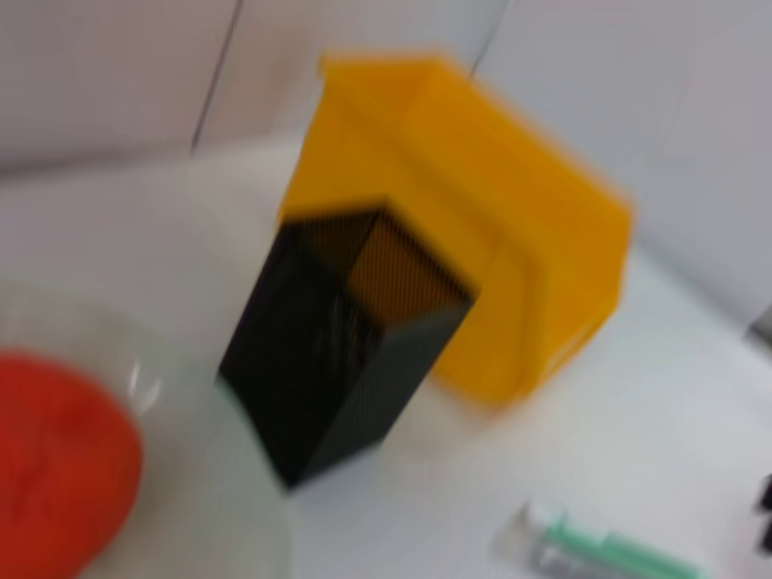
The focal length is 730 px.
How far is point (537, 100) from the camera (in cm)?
79.6
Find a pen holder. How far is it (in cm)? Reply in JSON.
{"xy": [350, 338], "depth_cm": 30.5}
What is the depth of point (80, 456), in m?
0.26
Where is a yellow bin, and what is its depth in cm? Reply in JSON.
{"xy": [507, 241], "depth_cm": 39.4}
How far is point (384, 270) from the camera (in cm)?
37.7
